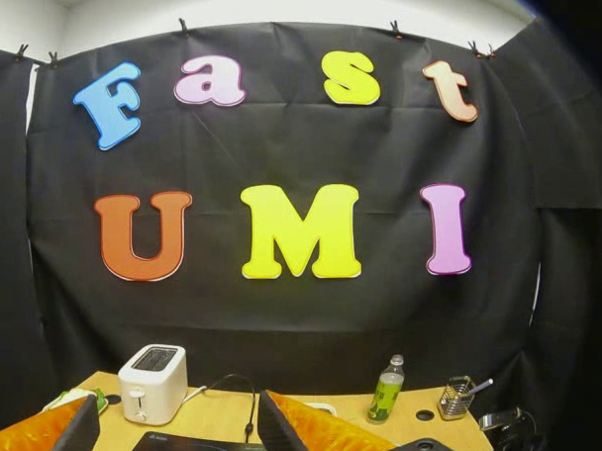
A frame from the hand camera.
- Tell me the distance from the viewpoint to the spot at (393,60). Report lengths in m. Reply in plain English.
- Along the camera's viewing axis, the spot at (393,60) is 0.954 m out.
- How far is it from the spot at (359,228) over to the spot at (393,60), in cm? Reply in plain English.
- The spot at (359,228) and the spot at (393,60) sit about 69.1 cm from each other.
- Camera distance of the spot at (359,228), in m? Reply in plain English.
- Along the camera's viewing axis, the spot at (359,228) is 0.906 m out.
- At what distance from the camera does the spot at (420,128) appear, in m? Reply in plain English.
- The range from the camera to the spot at (420,128) is 0.931 m.
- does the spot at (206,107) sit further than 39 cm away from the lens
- yes
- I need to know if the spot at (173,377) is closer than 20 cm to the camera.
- no
